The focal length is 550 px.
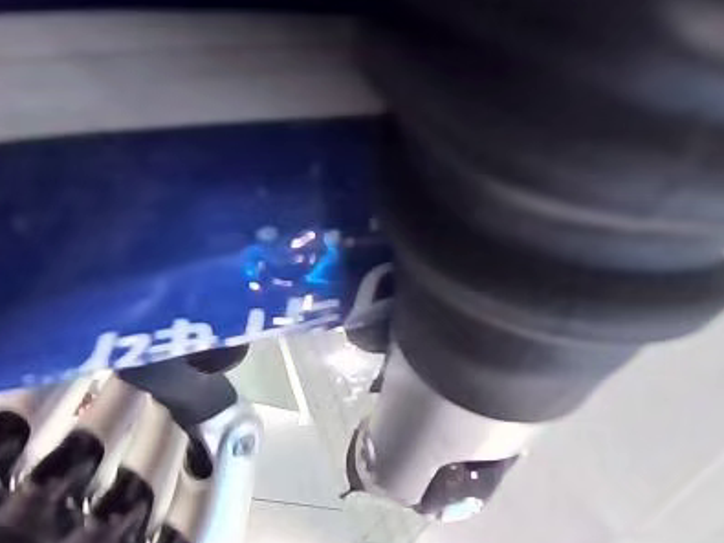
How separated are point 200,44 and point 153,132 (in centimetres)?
1.2

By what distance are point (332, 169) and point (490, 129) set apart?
0.028m

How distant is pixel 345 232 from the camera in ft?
0.291

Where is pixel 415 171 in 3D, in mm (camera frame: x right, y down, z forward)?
(7, -13, 72)

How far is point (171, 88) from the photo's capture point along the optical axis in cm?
7.1

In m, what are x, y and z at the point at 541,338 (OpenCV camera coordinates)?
(0.024, 0.009, 0.072)

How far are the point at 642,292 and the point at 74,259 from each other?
0.278 ft

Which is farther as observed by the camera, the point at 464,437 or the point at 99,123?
the point at 464,437

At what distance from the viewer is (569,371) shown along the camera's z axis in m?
0.079

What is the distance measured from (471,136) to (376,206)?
2.1 centimetres

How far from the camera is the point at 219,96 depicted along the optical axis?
7.3cm

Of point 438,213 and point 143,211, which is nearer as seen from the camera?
point 438,213

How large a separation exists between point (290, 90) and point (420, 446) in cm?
7.1

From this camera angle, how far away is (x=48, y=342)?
10.1 cm

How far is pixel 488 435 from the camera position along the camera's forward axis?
0.098 metres

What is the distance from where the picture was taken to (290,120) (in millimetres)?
77

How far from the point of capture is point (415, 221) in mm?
73

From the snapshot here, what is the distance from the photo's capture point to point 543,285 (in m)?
0.067

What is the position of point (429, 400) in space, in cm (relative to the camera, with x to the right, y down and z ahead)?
(1.2, 2.3, 9.6)

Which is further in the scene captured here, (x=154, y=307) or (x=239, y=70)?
(x=154, y=307)
